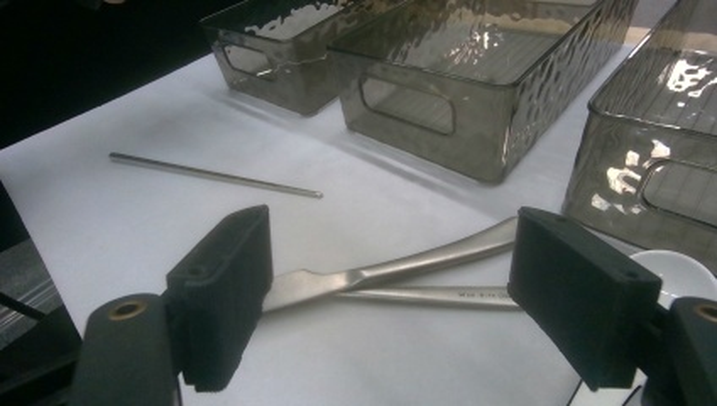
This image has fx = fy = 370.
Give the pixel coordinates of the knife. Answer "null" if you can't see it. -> (x=398, y=264)
